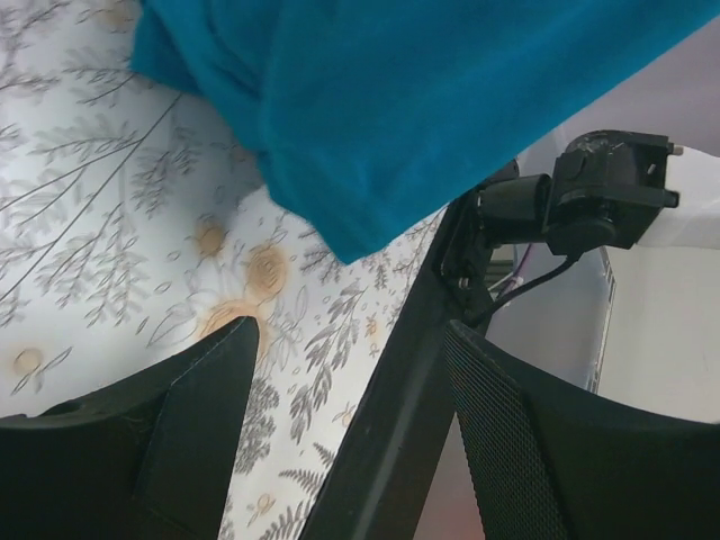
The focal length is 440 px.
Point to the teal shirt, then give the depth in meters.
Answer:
(428, 101), 0.128 meters

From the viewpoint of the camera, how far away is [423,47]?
0.120 meters

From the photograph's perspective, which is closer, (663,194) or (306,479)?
(306,479)

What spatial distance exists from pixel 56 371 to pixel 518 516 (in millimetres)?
167

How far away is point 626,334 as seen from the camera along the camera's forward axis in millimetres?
1503

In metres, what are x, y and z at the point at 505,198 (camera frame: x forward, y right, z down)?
(0.394, 0.138, -0.068)

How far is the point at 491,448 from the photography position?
9.9 cm

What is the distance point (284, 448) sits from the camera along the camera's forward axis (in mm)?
250

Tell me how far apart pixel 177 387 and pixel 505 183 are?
1.230 ft

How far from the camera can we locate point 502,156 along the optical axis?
0.137m

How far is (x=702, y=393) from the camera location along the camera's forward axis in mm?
1321

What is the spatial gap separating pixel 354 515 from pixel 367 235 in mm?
225

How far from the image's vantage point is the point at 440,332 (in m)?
0.377

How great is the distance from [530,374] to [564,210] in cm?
28.8

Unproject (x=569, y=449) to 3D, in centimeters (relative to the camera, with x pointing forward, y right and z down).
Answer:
(6.3, 3.2, 2.5)

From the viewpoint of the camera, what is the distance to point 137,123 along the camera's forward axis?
191mm

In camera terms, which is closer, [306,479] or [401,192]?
[401,192]

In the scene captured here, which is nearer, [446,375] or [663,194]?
[663,194]
